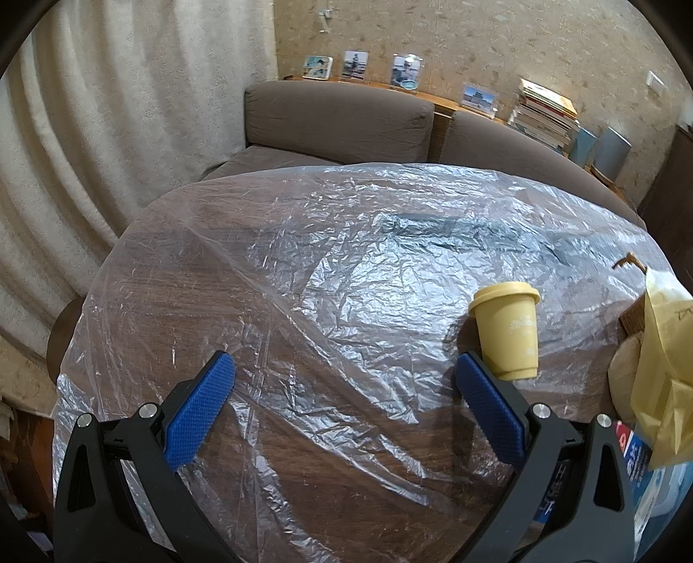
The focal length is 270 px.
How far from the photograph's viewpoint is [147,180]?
2.733ft

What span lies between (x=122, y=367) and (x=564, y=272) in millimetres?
276

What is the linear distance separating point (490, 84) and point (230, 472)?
4.252 feet

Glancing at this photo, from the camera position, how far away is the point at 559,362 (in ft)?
0.337

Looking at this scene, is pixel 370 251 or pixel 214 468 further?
pixel 370 251

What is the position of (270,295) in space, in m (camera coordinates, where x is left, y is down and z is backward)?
(0.035, 0.006, -0.126)

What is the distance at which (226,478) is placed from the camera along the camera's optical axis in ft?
0.249

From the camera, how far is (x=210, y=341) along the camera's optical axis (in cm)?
11.1

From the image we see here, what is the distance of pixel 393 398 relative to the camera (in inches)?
3.87

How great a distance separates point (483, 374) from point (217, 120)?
1.375m

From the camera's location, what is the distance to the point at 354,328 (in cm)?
11.7

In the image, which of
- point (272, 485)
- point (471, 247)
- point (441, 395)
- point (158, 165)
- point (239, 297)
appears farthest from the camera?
point (158, 165)

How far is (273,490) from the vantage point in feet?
0.248

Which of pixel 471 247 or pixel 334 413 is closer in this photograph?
pixel 334 413

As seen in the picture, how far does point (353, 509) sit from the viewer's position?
0.072 meters

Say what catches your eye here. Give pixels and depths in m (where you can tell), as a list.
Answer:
- yellow lidded cup (510, 330): 0.089 m
- curtain (86, 130)
- plastic-covered wooden table (269, 277): 0.132 m
- yellow paper bag (663, 368)

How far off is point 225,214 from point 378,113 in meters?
0.930

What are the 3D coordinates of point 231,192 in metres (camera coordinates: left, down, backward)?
(0.083, -0.067, -0.177)
